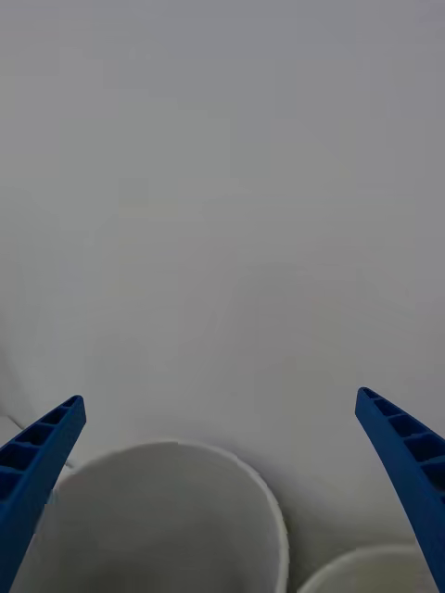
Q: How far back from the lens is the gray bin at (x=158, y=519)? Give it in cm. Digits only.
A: 36
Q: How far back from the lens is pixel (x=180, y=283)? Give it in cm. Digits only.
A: 36
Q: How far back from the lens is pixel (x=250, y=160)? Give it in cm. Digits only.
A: 28
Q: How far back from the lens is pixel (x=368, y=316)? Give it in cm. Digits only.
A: 24
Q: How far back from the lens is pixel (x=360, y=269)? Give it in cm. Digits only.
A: 24
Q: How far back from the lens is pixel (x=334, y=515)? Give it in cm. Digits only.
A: 31
